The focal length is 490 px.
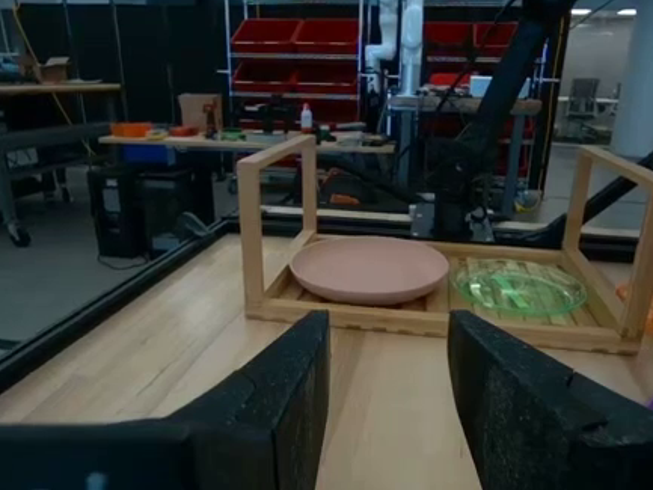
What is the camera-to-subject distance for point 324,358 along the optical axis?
0.300 ft

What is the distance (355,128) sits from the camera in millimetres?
3161

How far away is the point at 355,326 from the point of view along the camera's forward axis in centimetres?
51.3

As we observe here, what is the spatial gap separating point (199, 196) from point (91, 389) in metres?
2.959

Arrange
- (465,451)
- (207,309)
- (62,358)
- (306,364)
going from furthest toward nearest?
(207,309)
(62,358)
(465,451)
(306,364)

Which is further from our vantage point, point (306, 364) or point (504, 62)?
point (504, 62)

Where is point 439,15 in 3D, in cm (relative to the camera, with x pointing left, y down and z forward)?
(-78.4, -158.2, 333.8)

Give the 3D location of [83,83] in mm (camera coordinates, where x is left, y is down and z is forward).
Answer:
(1745, -1164, 3618)

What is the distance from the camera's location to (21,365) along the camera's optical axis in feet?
1.416

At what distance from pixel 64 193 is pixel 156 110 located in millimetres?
1245

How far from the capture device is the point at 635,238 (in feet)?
2.339

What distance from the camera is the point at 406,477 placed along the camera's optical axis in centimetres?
31.7

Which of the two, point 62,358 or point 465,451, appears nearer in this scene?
point 465,451

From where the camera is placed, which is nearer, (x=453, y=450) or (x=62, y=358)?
(x=453, y=450)

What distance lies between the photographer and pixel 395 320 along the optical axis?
1.637 feet

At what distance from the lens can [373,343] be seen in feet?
1.585

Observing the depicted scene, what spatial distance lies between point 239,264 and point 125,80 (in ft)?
12.804

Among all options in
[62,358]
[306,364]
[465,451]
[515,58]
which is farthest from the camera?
[515,58]

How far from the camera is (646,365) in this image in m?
0.438

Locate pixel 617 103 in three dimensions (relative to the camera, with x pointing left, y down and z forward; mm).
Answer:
(-2356, -1148, 3811)

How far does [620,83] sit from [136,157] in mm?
3705

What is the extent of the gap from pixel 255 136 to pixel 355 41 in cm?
96.8

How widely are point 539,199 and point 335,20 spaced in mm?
1851
